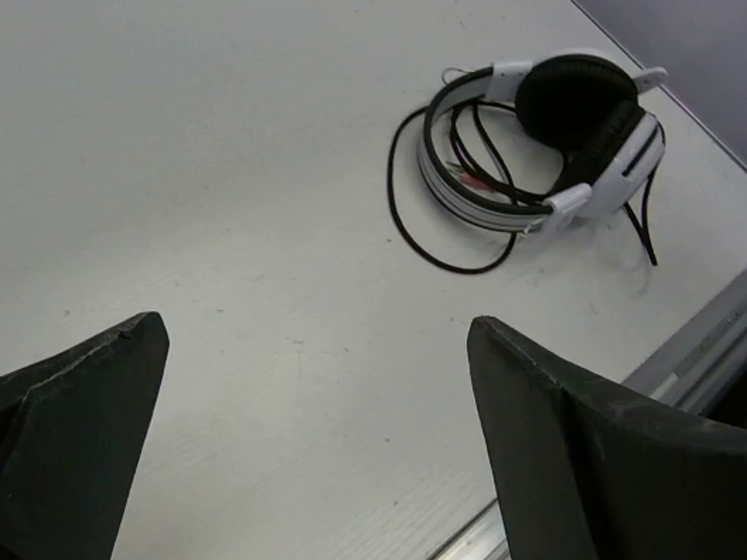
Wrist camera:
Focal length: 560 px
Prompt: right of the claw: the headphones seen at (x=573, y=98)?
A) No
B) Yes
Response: B

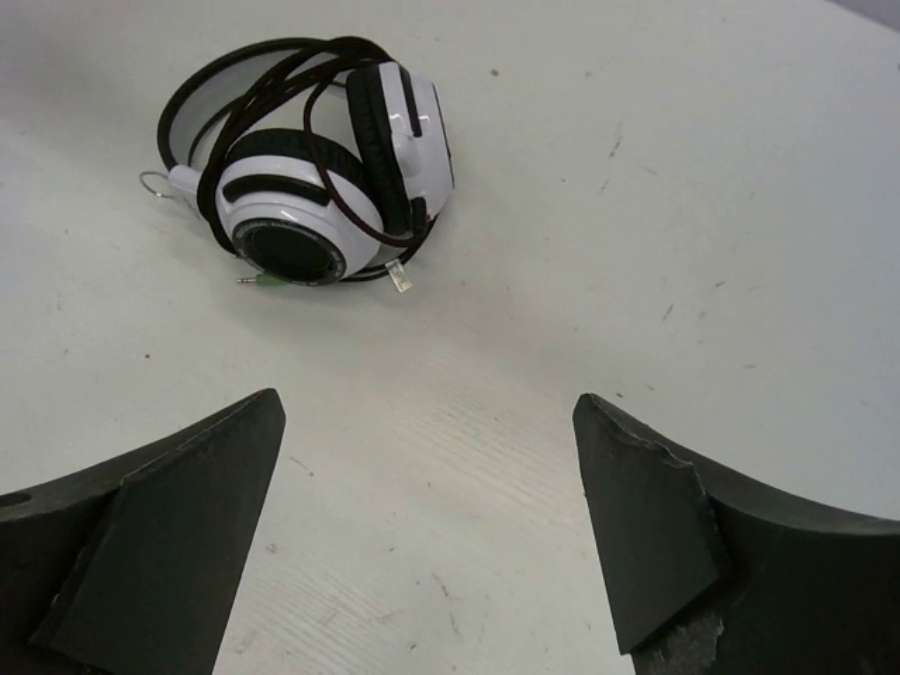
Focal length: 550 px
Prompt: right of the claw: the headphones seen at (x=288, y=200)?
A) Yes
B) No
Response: B

